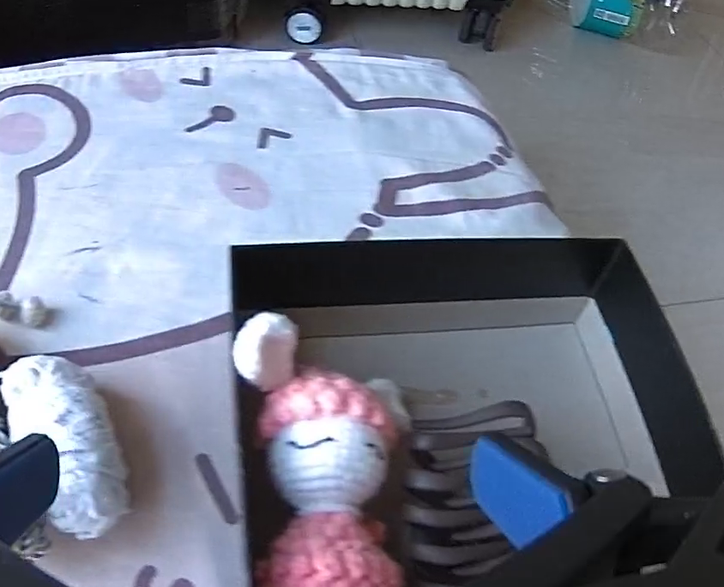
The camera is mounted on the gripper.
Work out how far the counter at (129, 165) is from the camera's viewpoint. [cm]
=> 39.2cm.
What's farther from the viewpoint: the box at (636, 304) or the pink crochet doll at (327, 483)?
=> The box.
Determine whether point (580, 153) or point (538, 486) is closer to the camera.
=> Point (538, 486).
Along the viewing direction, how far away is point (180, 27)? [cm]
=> 74.5cm.
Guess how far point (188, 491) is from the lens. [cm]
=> 26.3cm.
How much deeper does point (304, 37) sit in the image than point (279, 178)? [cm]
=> 43.8cm.
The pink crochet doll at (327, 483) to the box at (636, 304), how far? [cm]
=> 17.9cm.
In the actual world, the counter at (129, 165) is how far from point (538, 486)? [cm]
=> 36.2cm.
